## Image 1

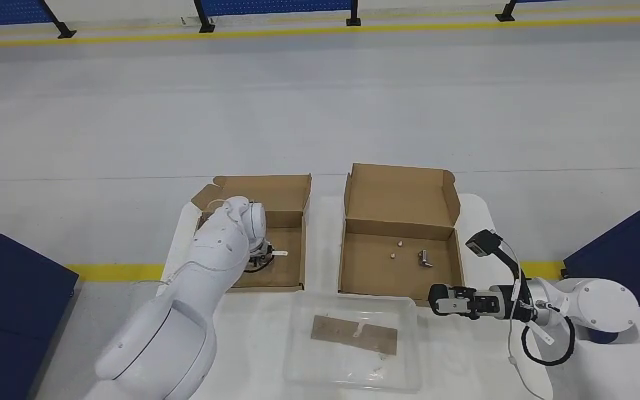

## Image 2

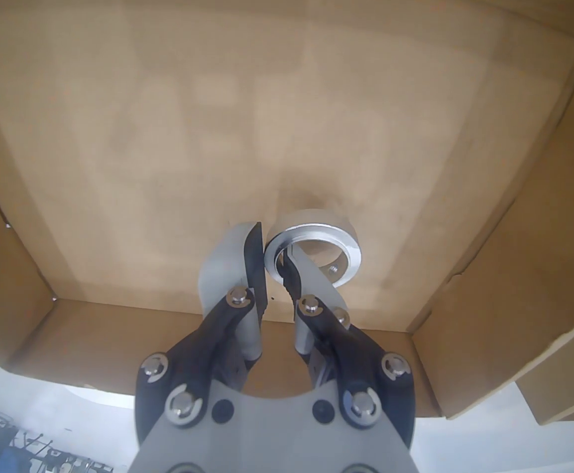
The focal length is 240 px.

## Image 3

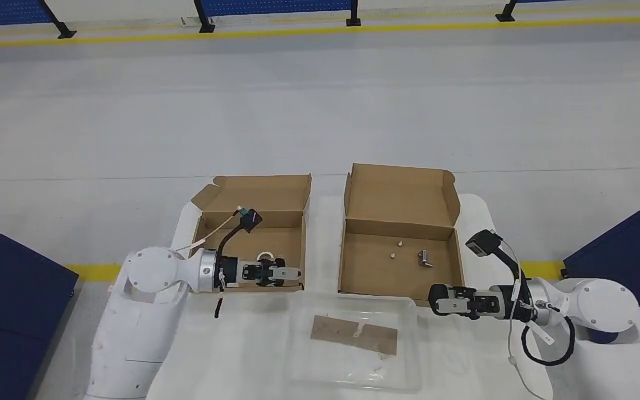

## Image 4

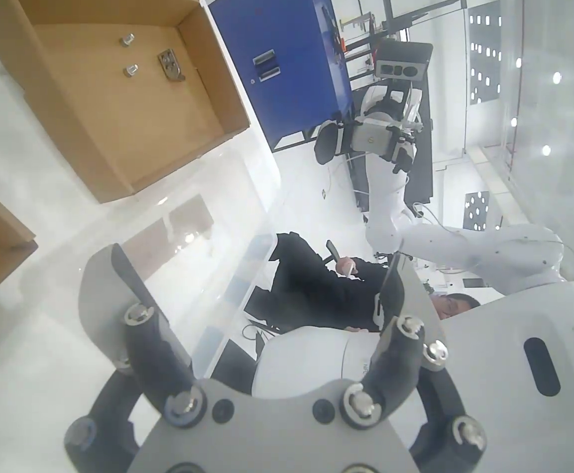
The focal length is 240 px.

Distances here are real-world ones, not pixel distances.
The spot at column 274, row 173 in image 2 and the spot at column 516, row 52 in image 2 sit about 12 cm from each other.
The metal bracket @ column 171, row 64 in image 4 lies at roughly 38 cm from the camera.
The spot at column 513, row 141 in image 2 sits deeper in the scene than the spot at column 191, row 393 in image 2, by 6 cm.
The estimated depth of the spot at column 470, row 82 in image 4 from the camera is 528 cm.
